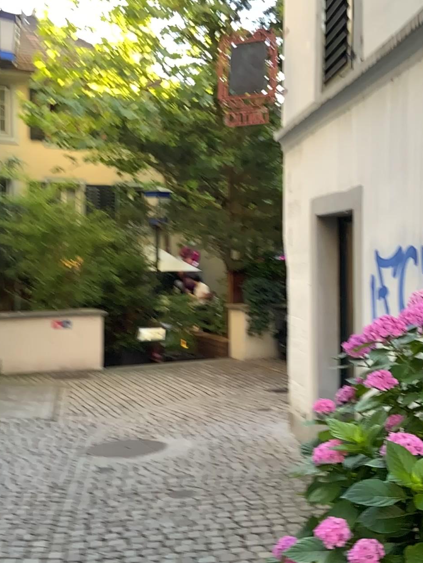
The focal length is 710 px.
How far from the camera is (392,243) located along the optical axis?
4.13 m

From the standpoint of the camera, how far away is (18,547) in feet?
12.2

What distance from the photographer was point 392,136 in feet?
13.5

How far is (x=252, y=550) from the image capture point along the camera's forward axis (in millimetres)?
3618

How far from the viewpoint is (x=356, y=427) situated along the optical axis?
1.94 metres

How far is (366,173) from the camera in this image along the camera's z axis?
15.2 ft

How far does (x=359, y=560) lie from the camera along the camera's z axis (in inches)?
68.9

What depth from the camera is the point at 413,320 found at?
6.14 feet

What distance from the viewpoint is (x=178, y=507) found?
437cm
